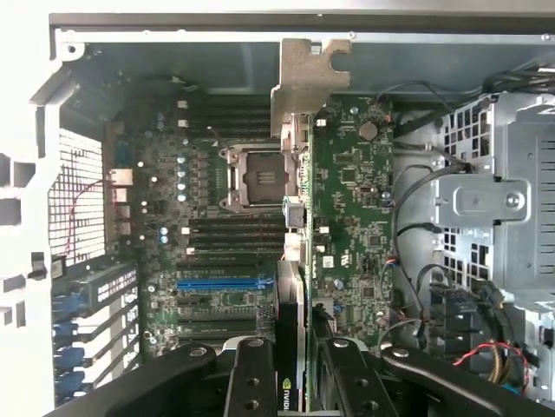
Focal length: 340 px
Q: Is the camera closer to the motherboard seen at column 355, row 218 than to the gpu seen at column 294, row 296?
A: No
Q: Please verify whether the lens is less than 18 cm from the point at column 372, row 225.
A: No
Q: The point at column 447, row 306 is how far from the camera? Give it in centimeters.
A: 32
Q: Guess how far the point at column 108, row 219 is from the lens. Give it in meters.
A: 0.35
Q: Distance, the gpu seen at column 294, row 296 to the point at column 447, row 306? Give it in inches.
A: 10
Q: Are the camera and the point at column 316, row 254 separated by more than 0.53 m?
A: No
